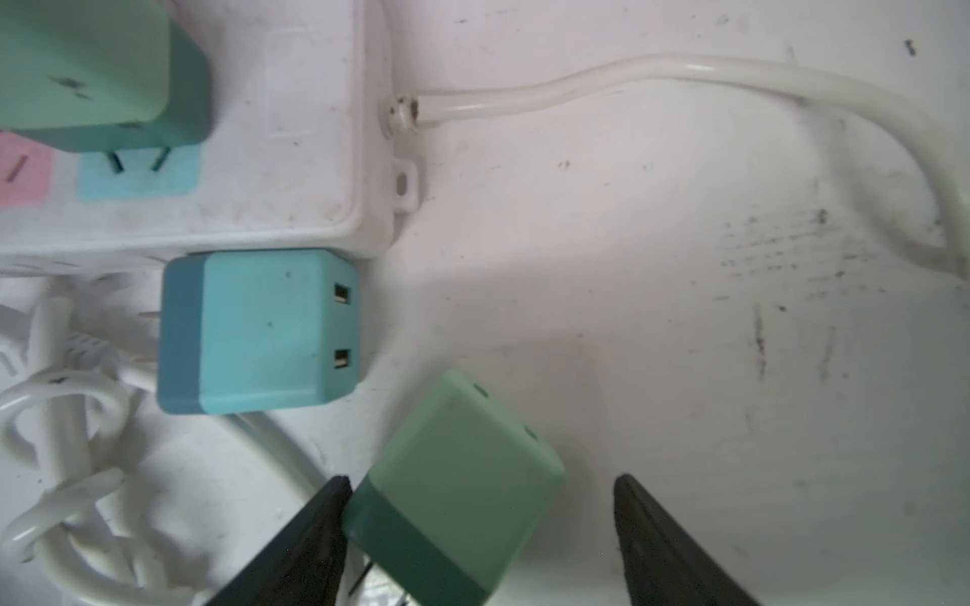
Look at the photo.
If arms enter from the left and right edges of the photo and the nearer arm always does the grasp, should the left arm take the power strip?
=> Yes.
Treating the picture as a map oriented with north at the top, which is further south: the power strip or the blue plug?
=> The blue plug.
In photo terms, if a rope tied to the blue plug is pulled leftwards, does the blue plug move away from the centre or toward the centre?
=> Away from the centre.
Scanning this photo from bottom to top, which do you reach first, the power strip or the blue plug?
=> The blue plug.
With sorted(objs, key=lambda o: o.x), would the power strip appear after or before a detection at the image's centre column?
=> Before.
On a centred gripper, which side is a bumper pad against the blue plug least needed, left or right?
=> Right.
